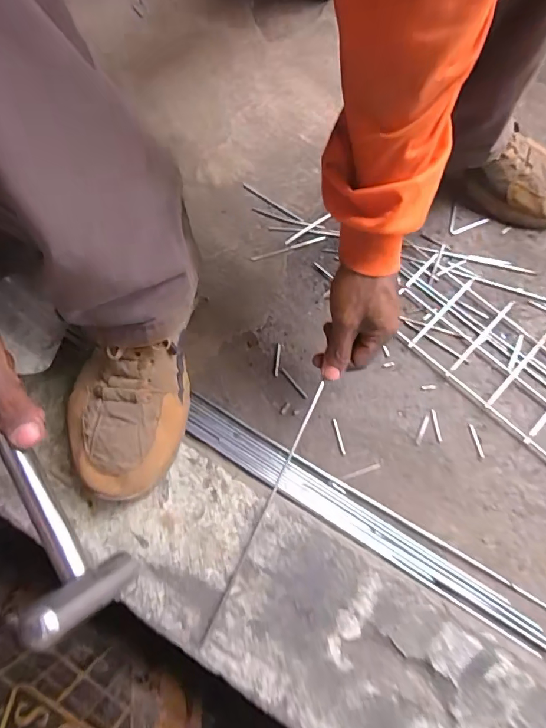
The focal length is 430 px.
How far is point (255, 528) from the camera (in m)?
0.389
